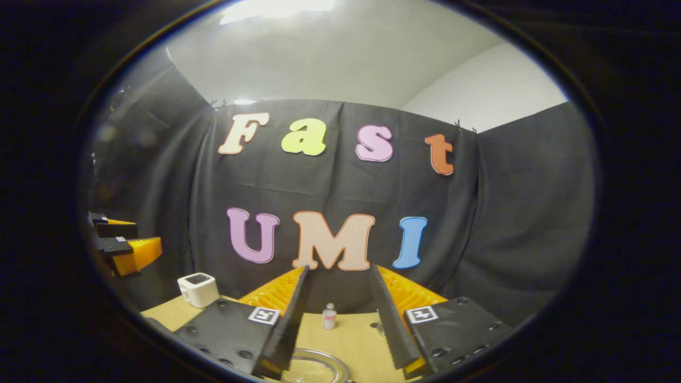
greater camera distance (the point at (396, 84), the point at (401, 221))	the point at (396, 84)
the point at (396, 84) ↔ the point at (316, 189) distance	255.9 centimeters
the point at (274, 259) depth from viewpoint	72.2 centimeters
